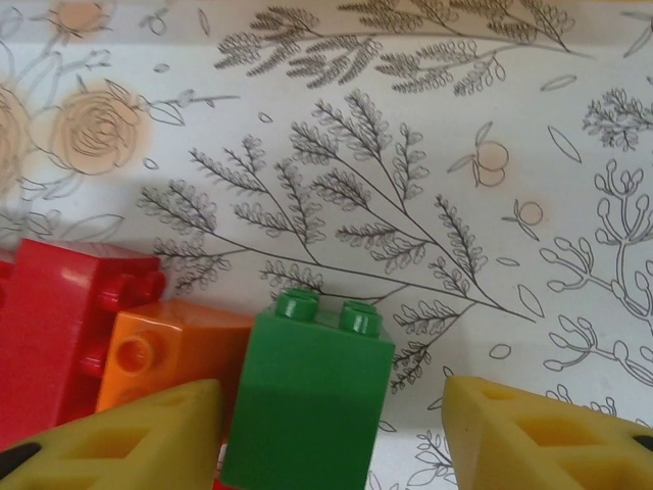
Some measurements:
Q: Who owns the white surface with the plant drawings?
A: Can't tell from the photo
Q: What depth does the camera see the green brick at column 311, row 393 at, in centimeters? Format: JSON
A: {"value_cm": 8.6}
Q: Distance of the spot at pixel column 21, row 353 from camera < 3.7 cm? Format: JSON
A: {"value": false}
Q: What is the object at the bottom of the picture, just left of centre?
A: A green toy brick
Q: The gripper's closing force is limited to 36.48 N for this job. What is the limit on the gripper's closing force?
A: The closing force is limited to 36.48 N.
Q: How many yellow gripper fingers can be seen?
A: Two
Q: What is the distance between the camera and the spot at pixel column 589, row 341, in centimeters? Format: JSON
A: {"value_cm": 11.5}
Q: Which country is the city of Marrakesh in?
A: Marrakesh is in Morocco.
